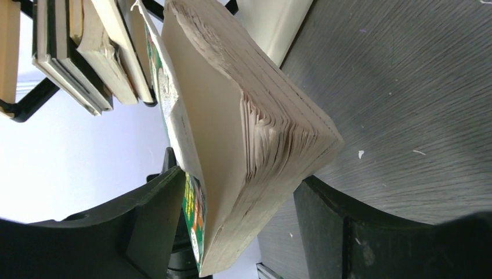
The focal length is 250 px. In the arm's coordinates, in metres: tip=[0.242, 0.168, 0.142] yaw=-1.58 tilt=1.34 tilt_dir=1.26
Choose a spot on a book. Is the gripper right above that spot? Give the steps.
Book: pixel (98, 49)
Going straight down, the gripper lands at: (423, 143)
Error right in the picture: about -0.202 m
Error up in the picture: about 0.032 m
Picture right, in the arm's axes = (cos(yaw), sin(yaw)) = (cos(-1.58), sin(-1.58)) = (-0.009, -1.000)
Picture up, in the arm's axes = (-sin(yaw), cos(yaw)) = (1.000, -0.009)
Move = error right * picture right + error up * picture up = -0.202 * (-0.009, -1.000) + 0.032 * (1.000, -0.009) = (0.034, 0.202) m
Target = tip + move = (0.242, 0.168) + (0.034, 0.202) = (0.276, 0.370) m
Length of the move = sqrt(0.034^2 + 0.202^2) = 0.205 m
Lined up (within 0.02 m)? 0.205 >= 0.02, so no
